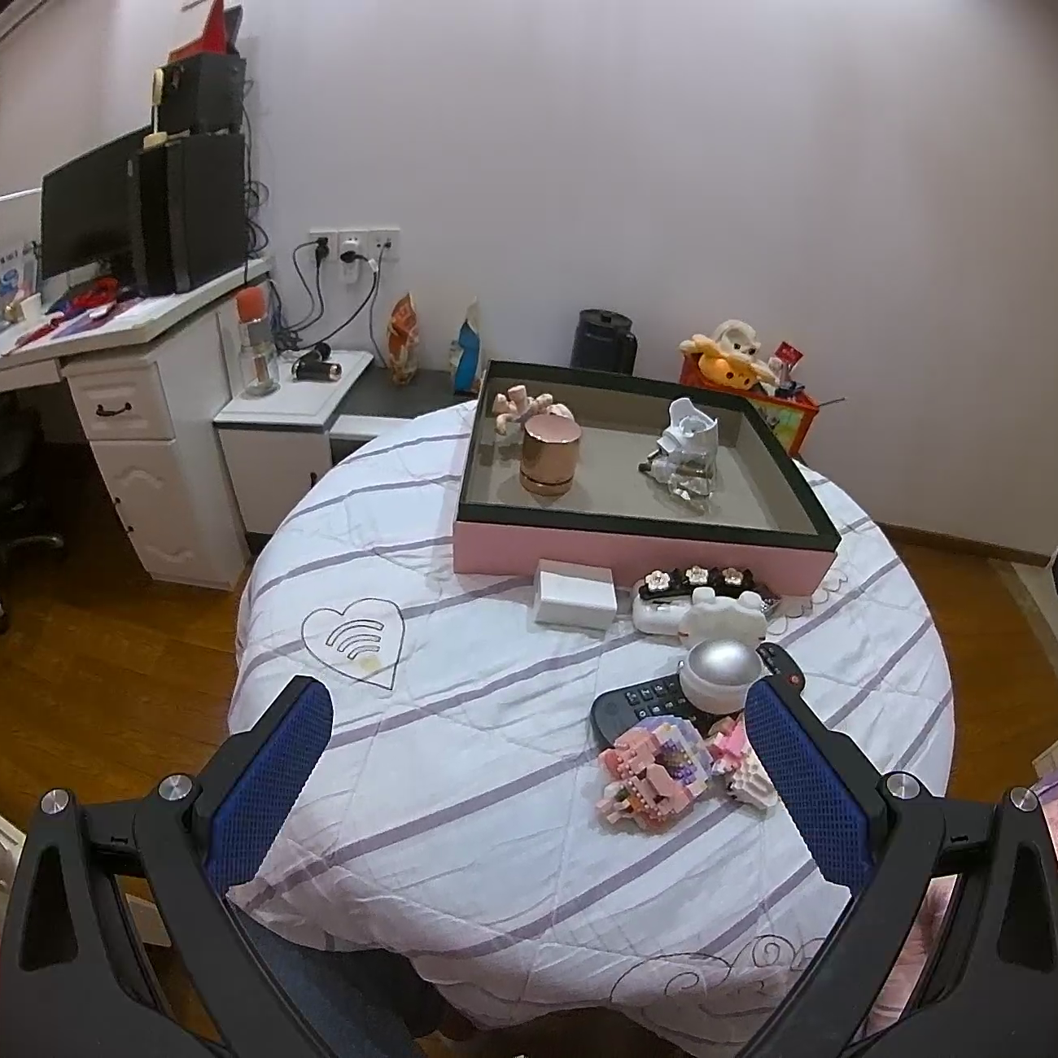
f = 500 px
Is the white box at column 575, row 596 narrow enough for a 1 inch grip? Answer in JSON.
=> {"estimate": false}
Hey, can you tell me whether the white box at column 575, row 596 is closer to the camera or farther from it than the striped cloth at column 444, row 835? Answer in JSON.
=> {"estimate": "farther"}
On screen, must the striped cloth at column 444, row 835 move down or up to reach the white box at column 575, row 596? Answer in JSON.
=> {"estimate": "up"}
